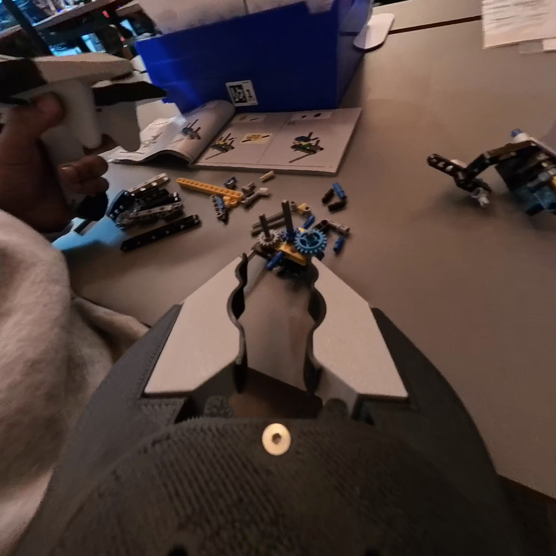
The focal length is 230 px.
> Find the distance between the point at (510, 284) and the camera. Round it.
Approx. 15 cm
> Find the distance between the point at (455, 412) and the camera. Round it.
Approx. 6 cm
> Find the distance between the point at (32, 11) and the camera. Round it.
Approx. 260 cm
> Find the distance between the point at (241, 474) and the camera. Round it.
Approx. 4 cm
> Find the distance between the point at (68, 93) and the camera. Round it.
Approx. 19 cm
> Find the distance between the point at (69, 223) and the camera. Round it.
Approx. 27 cm
